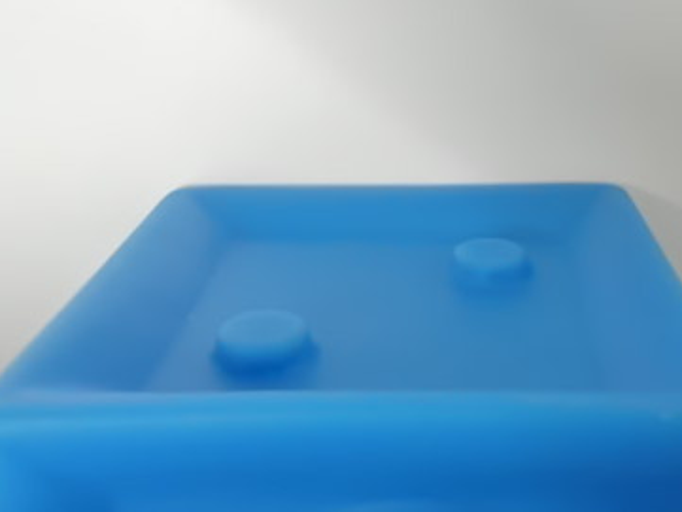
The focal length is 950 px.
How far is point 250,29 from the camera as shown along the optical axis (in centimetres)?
10.8

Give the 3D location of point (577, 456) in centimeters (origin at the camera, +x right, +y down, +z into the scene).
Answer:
(1.6, 1.4, 6.7)

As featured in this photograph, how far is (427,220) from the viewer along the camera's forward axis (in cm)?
10.3

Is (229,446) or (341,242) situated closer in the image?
(229,446)

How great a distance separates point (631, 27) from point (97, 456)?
2.83 inches

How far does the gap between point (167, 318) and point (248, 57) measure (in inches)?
1.49

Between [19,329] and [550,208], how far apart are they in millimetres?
67

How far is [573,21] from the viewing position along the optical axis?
104 millimetres

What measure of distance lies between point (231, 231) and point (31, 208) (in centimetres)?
2.9

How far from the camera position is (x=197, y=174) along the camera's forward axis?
0.375ft

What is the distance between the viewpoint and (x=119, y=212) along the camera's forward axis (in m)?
0.117

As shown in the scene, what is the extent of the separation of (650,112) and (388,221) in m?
0.033

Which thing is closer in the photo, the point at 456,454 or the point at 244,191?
the point at 456,454

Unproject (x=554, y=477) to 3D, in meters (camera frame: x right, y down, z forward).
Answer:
(0.015, 0.015, 0.067)

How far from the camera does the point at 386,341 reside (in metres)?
0.079

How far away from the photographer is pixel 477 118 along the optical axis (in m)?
0.109

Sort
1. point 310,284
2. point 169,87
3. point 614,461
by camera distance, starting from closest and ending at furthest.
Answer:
point 614,461, point 310,284, point 169,87

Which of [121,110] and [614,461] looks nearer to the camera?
[614,461]

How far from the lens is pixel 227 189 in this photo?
0.368 feet

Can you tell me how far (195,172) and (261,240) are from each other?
16 millimetres

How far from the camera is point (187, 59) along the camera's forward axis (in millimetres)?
110

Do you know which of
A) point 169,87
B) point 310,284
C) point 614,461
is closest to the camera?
point 614,461

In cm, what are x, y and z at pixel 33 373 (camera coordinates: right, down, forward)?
(-2.2, 0.8, 7.3)
